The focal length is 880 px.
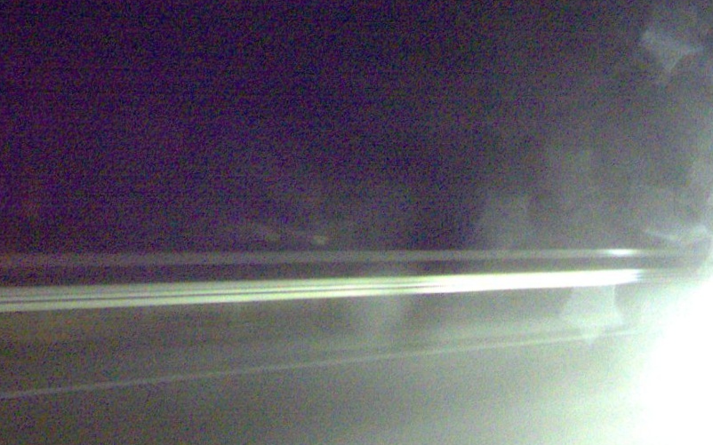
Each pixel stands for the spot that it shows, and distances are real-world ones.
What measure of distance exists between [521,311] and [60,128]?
1846 cm

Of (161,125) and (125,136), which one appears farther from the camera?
(125,136)

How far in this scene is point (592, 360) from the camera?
9.92 meters

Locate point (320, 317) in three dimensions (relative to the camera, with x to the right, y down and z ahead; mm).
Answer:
(-551, 1494, 14665)

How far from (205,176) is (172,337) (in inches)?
767

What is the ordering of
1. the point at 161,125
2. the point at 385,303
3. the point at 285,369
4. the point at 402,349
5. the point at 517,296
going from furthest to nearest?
the point at 161,125
the point at 517,296
the point at 385,303
the point at 402,349
the point at 285,369

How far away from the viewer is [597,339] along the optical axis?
463 inches

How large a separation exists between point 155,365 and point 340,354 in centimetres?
208

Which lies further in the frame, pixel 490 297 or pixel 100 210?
pixel 100 210

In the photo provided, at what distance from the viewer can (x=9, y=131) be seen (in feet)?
101

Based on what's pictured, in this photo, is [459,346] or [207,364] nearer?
[207,364]

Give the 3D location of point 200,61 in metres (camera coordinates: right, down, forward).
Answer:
(-4.75, -4.82, 28.68)

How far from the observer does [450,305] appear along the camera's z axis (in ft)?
54.3

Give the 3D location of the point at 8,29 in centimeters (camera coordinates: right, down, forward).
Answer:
(-1006, -548, 2798)

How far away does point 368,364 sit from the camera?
10.00 metres

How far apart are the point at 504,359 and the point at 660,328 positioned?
13.7 feet

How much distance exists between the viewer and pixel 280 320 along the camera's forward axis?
14152 mm

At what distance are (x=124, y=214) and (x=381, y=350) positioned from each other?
53.5 ft

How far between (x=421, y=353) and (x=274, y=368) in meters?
1.91

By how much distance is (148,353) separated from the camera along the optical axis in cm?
1106

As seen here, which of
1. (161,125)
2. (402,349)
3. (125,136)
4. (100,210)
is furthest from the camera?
(125,136)

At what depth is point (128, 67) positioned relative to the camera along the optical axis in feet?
91.4

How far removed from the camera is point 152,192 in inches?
1244
